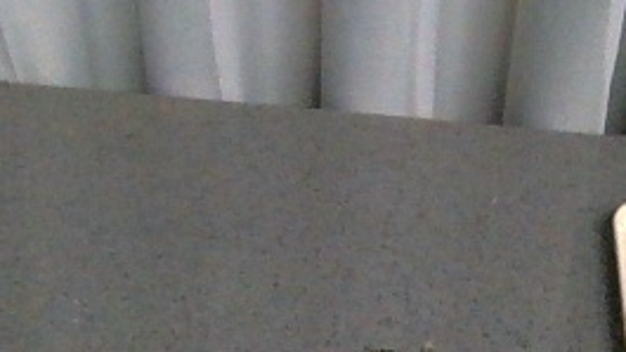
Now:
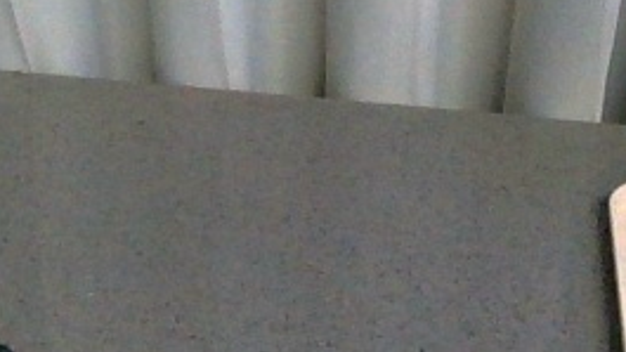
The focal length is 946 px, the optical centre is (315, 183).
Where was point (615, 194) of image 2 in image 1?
[619, 212]
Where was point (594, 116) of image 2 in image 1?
[597, 128]
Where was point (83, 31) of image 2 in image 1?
[71, 39]
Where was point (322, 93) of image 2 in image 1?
[317, 103]
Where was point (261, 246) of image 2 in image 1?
[253, 268]
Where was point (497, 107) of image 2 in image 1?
[497, 118]
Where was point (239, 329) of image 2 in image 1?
out of view
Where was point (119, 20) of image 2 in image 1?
[108, 28]
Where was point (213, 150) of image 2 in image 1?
[205, 164]
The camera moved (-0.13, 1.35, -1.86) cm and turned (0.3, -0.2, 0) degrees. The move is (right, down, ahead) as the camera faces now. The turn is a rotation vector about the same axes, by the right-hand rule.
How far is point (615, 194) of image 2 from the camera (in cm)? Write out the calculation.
Match in image 1: (619, 212)
Lens distortion: small
Without the rotation = (619, 212) rotated by (-0.3, 0.2, 0) degrees = (623, 217)
Parallax in y = 217 - 194 = 23 px
Pixels from centre = 217 - 183 = 34 px
Depth = (focal length * move down - pixels from centre * move ahead) / parallax = (946 * 1.35 - 34 * (-1.86)) / 23 = (1277.1 - (-63.24)) / 23 = 1340.34 / 23 = 58.3 cm
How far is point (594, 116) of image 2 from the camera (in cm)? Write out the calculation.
Match in image 1: (597, 128)
Lens distortion: small
Without the rotation = (597, 128) rotated by (-0.3, 0.2, 0) degrees = (601, 133)
Parallax in y = 133 - 116 = 17 px
Pixels from centre = 133 - 183 = -50 px
Depth = (focal length * move down - pixels from centre * move ahead) / parallax = (946 * 1.35 - (-50) * (-1.86)) / 17 = (1277.1 - 93) / 17 = 1184.1 / 17 = 69.7 cm
